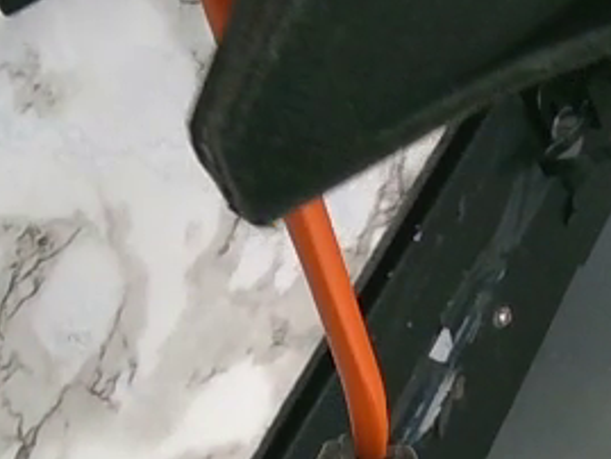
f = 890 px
Query: Estimate how far the point at (26, 139) lies from the point at (48, 92) in the physical scene.
Result: 0.6 inches
Query: Not the pixel distance, the real one: how far is the point at (355, 78) from the point at (516, 19)?
Result: 0.7 inches
Query: Depth estimate for the point at (355, 78), please.
Result: 3.2 inches
Query: how far between the point at (498, 446) and the point at (137, 67)
Result: 10.7 inches
Query: Which is closer to where the photo was taken from, the point at (516, 19) or the point at (137, 67)?
Result: the point at (516, 19)
Query: the point at (110, 5) further from lens than the point at (498, 446)
Result: no
Query: What distance is the point at (48, 92) from the camera at?
Result: 9.9 inches
